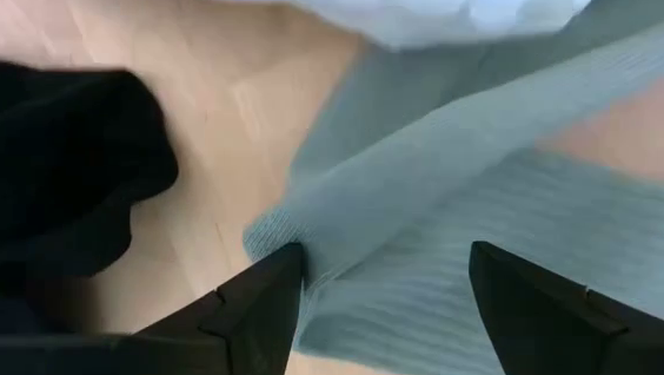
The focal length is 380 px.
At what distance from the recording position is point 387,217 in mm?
117

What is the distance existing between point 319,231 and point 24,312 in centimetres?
11.3

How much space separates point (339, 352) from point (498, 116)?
3.85 inches

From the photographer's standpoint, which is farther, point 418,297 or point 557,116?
point 418,297

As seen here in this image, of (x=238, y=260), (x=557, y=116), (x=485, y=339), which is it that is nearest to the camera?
(x=557, y=116)

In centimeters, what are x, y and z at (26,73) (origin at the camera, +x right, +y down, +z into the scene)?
(-11.2, -4.2, 14.4)

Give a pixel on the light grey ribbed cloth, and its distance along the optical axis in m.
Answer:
(441, 214), 0.125 m

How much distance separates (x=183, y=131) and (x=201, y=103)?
0.50 inches

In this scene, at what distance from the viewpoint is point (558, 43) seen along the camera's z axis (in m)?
0.111

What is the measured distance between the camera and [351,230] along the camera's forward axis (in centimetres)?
11.5

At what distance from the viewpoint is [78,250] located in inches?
5.12

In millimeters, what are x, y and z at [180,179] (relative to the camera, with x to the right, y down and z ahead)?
(-58, -3, 148)

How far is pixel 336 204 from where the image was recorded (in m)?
0.112

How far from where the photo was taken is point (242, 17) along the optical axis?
13.0 centimetres

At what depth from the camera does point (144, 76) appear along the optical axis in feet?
0.468

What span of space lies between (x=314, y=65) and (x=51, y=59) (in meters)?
0.105

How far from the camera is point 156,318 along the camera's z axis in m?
0.164

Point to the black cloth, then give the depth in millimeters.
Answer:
(51,165), 131 millimeters

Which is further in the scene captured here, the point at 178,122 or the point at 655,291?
the point at 178,122
